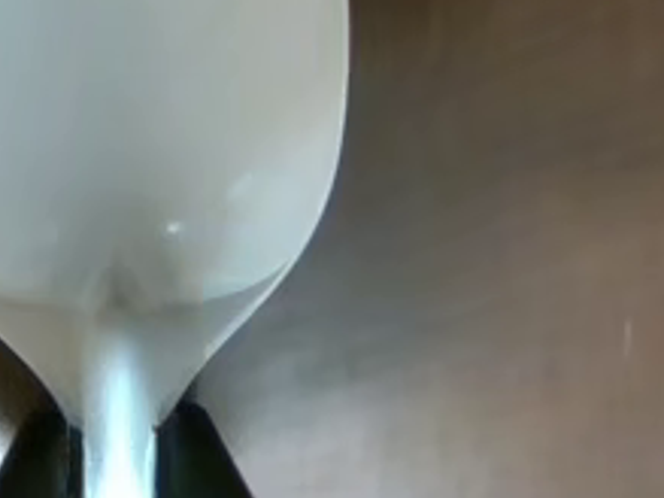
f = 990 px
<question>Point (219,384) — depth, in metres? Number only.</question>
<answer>0.098</answer>
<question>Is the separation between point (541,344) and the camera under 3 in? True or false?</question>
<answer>False</answer>
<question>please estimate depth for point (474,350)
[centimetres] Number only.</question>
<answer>10.3</answer>
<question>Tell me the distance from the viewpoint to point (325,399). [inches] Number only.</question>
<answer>4.0</answer>
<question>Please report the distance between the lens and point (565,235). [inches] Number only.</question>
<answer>3.9</answer>
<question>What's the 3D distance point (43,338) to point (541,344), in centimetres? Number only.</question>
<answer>4.8</answer>
